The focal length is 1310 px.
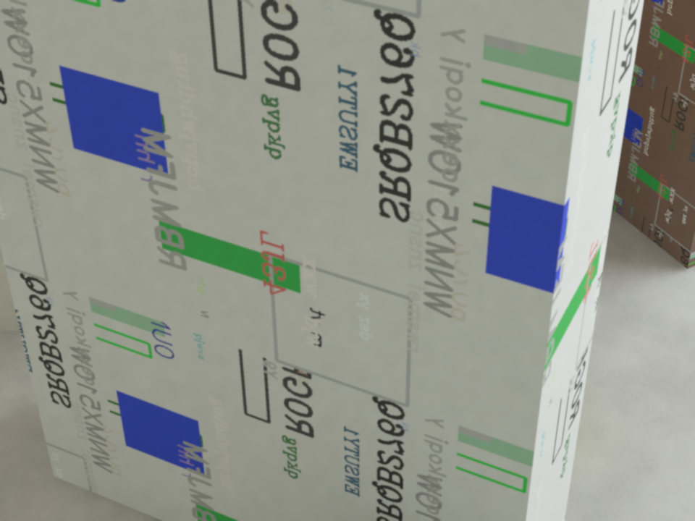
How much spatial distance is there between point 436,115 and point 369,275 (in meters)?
0.065

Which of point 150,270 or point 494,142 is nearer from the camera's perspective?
point 494,142

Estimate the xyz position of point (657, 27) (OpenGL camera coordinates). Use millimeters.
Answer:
(142, 107, -600)

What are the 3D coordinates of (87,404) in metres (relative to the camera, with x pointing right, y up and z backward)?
(-0.100, -0.055, -0.501)

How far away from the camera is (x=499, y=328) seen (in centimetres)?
37.8

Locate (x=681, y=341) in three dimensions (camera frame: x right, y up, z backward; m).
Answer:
(0.154, -0.038, -0.605)

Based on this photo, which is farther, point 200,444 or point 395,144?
point 200,444

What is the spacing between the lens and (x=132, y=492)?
0.525m

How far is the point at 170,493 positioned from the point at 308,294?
144mm

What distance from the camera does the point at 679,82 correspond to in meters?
0.600

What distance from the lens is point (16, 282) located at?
0.475 meters

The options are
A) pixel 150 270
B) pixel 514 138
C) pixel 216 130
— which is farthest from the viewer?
pixel 150 270

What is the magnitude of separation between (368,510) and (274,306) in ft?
0.295

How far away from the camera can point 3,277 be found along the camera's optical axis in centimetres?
59.4

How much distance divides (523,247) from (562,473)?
5.49 inches

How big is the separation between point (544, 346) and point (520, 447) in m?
0.045

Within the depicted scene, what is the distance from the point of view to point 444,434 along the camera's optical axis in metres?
0.417

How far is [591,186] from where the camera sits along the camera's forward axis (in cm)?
36.6

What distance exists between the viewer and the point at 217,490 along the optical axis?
0.496 m

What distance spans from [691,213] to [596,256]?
9.42 inches

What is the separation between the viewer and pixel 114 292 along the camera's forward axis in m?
0.452

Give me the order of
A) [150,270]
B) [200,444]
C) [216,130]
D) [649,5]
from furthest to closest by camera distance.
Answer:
1. [649,5]
2. [200,444]
3. [150,270]
4. [216,130]
